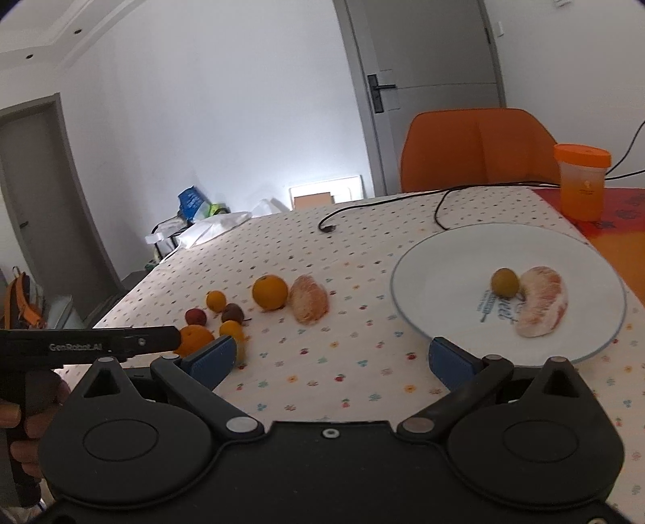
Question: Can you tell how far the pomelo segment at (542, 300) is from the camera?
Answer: Roughly 19.5 cm from the viewpoint.

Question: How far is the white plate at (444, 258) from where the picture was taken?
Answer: The camera is 28.3 cm from the white plate at (444, 258).

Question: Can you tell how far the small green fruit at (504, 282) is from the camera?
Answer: Somewhere near 22.9 cm.

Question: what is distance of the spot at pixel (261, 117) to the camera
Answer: It's 165.6 cm away.

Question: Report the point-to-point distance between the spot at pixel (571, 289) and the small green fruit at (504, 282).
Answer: The distance is about 6.9 cm.

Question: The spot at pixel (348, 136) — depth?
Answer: Around 164.3 cm.

